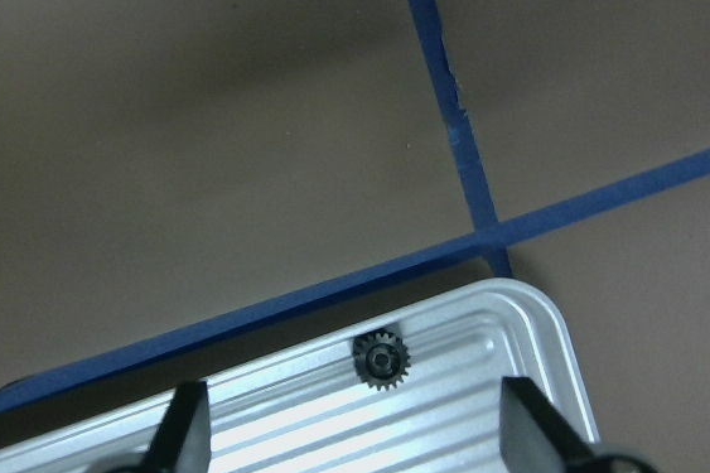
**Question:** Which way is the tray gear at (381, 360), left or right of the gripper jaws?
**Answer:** Right

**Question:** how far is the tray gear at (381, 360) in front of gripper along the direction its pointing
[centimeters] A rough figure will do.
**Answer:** 6 centimetres

